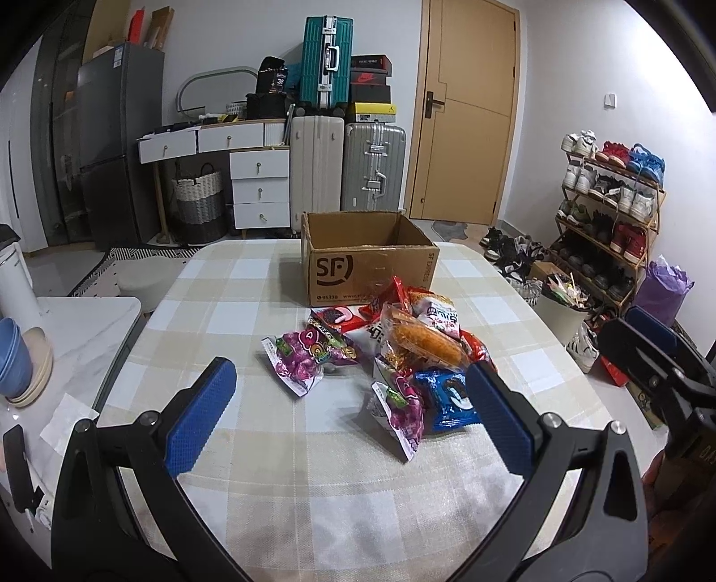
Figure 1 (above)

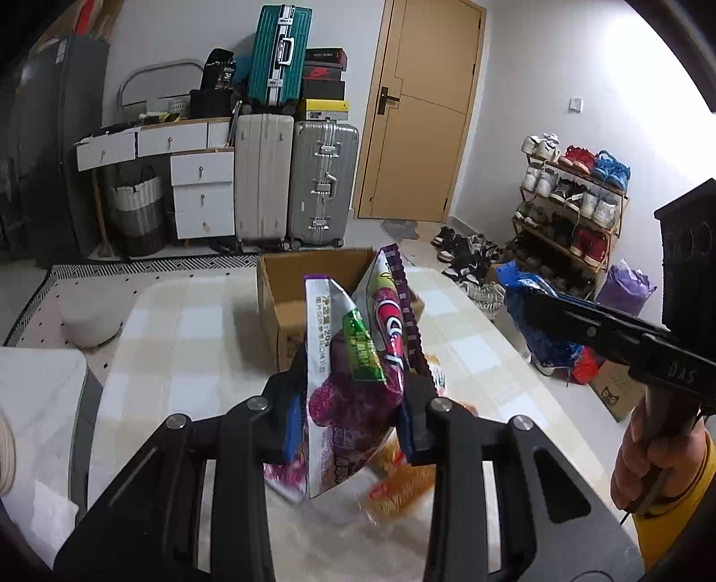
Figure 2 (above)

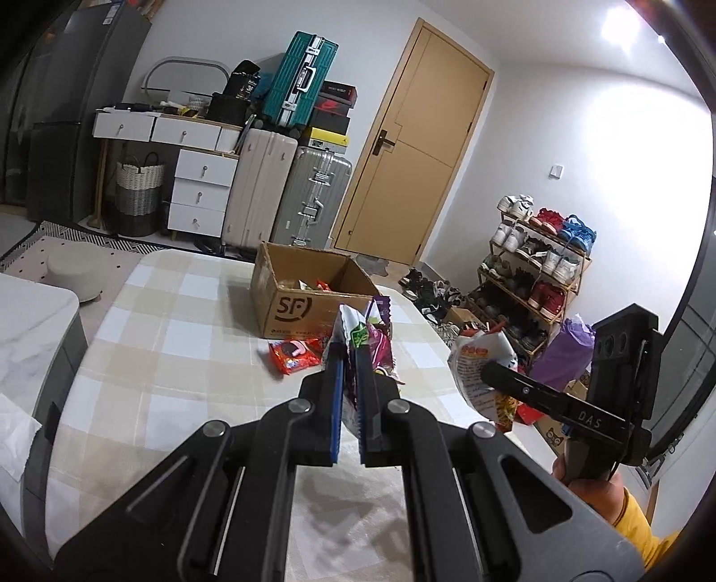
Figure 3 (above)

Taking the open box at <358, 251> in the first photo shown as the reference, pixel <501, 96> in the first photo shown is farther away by 63.3 in.
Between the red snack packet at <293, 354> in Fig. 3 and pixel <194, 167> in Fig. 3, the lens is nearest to the red snack packet at <293, 354> in Fig. 3.
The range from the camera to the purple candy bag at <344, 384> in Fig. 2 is 3.6 in.
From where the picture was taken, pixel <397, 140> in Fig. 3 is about 97.6 in away.
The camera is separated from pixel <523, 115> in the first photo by 87.4 in.
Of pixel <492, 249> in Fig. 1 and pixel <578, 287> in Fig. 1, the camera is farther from pixel <492, 249> in Fig. 1.
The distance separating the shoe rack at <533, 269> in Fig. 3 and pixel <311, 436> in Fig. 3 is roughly 95.1 in.
